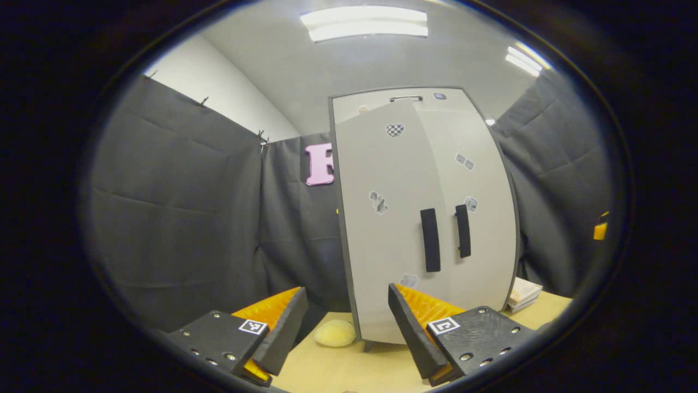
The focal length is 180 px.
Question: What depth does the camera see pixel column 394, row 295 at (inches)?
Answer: Approximately 5.0 in

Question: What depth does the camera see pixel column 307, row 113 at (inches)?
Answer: Approximately 116.8 in

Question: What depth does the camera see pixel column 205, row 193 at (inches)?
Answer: Approximately 25.4 in

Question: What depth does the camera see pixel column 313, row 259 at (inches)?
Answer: Approximately 35.7 in

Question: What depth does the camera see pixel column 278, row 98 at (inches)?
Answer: Approximately 97.4 in

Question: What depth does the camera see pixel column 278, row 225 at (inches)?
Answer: Approximately 38.6 in

